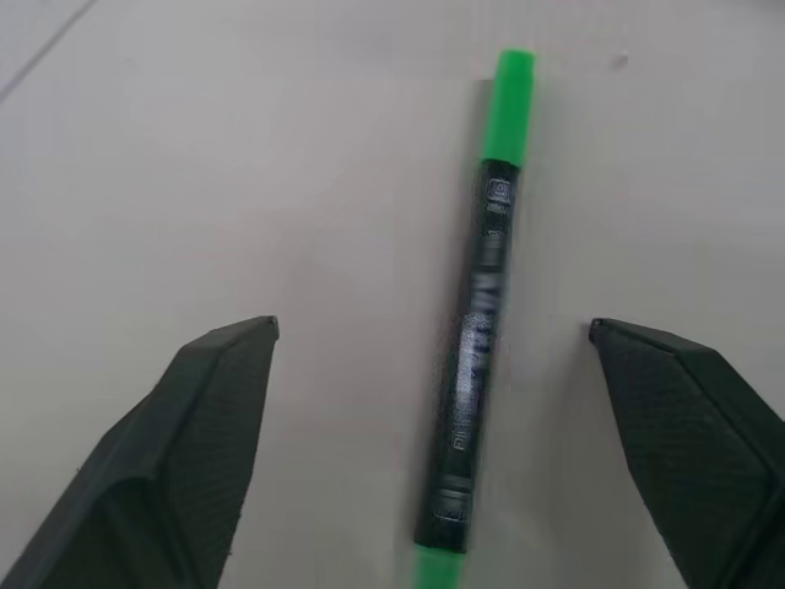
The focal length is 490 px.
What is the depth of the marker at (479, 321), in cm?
11.1
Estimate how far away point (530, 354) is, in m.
0.12
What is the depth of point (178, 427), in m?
0.06
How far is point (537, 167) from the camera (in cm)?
13.0
